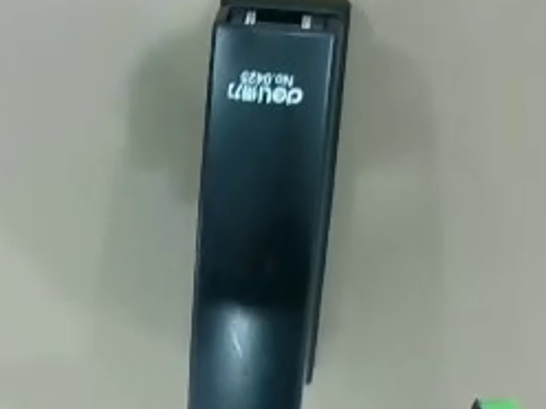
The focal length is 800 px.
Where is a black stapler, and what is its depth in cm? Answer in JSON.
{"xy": [278, 40], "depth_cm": 16.8}
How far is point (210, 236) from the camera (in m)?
0.179
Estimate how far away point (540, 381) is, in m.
0.239
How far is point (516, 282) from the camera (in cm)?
22.4
